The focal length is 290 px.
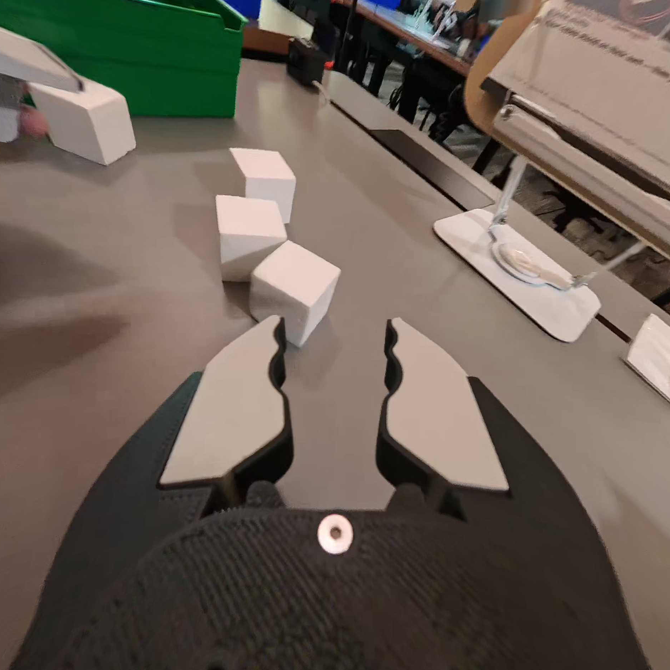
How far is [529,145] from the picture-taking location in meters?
0.269

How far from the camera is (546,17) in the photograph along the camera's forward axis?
25.5 cm

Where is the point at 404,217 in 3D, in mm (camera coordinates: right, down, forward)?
(94, -161, 390)

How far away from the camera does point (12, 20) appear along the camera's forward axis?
0.790ft

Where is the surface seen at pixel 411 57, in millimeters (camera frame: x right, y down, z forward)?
(418, -1519, 1563)

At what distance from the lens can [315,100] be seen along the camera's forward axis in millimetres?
545

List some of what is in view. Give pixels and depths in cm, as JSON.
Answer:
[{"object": "tilted cube", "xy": [295, 290], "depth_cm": 19.3}]

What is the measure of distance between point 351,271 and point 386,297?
0.046m

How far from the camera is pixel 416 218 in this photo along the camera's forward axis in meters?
0.400

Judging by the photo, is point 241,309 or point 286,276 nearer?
point 286,276

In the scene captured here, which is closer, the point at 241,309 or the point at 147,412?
the point at 147,412

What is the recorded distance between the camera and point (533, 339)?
1.044 feet

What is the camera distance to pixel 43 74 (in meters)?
0.146

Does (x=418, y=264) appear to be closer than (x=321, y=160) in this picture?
Yes

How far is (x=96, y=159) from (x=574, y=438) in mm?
514

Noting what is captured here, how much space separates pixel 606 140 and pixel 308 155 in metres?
0.333

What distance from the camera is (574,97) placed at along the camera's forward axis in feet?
0.816

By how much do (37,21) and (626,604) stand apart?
0.634m
